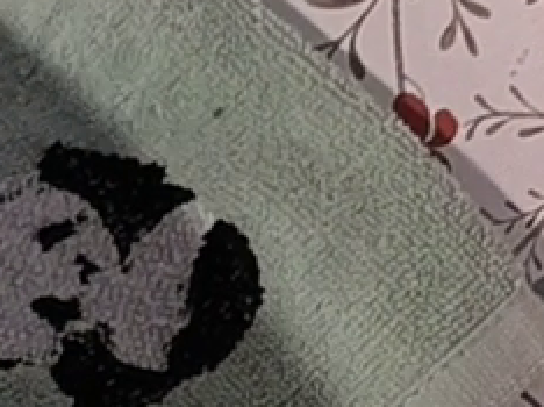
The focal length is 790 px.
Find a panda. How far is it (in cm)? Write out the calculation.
Location: (87, 270)
Edge pixels: (34, 168), (157, 401)
Apparent span = √((157 - 34)² + (401 - 168)²) = 263 px
True span ≈ 5.1 cm
Depth = focal length · true span / apparent span = 790 · 5.1 / 263 = 15.3 cm
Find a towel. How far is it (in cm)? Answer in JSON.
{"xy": [154, 294], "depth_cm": 14.7}
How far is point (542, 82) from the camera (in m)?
0.145
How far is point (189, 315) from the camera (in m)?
0.147
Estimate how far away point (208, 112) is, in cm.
15.0
